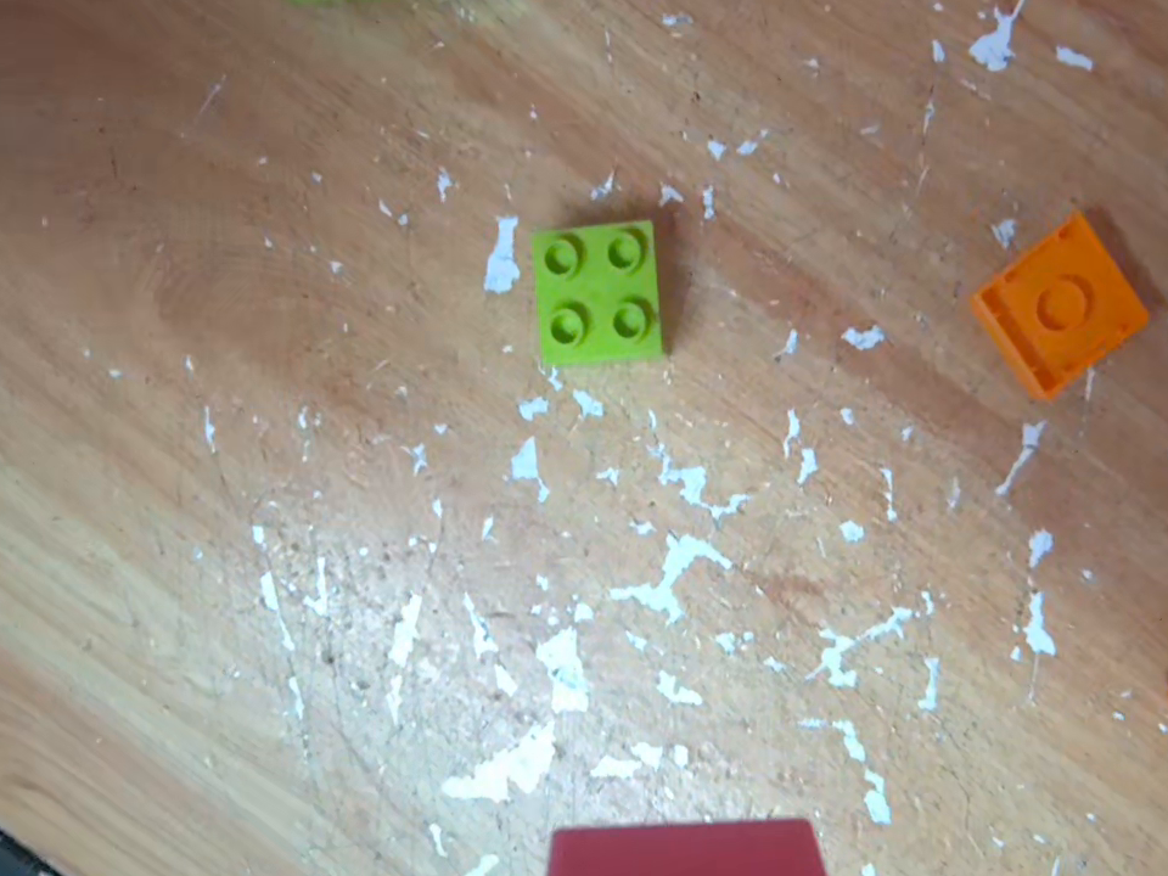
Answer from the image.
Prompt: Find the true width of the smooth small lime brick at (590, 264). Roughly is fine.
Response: 31 millimetres

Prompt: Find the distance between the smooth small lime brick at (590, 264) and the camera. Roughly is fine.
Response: 208 millimetres

